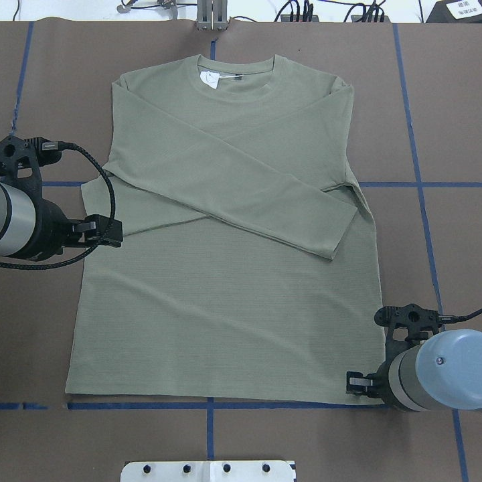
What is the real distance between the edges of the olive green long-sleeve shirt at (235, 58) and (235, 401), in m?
0.69
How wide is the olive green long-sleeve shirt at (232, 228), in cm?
53.5
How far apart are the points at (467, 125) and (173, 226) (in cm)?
62.6
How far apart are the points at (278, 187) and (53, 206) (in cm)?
46.1
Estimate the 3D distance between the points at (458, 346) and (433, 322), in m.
0.17
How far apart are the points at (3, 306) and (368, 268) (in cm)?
64.5
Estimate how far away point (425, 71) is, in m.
1.00
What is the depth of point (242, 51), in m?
1.02
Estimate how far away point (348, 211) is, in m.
0.87
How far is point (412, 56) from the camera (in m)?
1.02
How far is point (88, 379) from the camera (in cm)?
76.3
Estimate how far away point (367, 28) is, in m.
1.04
